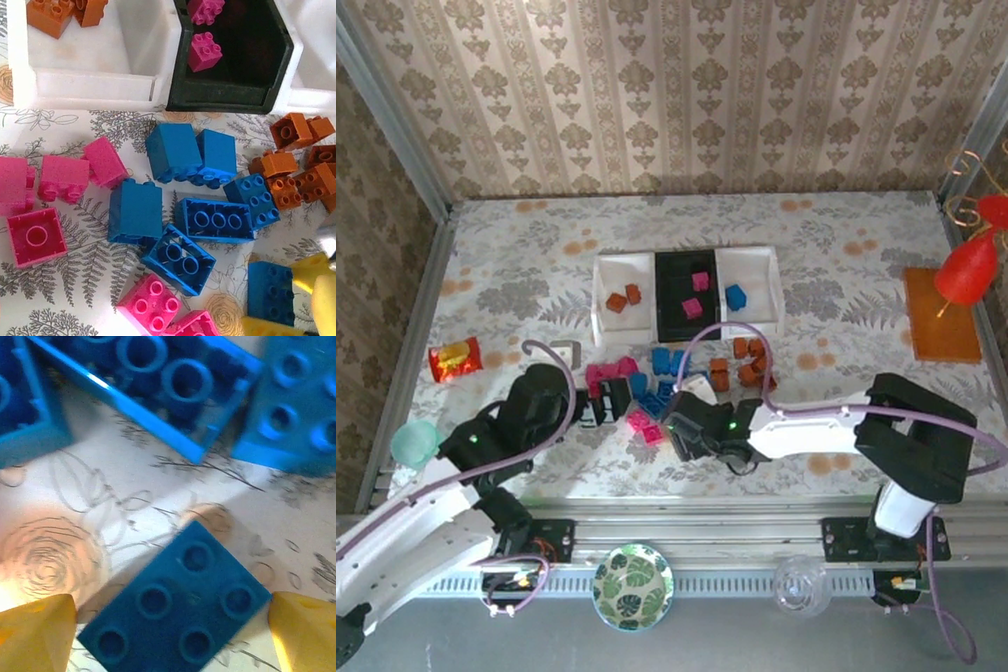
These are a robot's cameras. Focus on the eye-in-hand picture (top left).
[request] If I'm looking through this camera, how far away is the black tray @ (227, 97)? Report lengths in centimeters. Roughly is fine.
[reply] approximately 30 cm
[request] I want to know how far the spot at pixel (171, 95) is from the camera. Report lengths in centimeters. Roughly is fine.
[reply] approximately 27 cm
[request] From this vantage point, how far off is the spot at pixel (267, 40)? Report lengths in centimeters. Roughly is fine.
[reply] approximately 32 cm
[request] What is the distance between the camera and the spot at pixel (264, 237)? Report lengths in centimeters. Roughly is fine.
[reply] approximately 30 cm
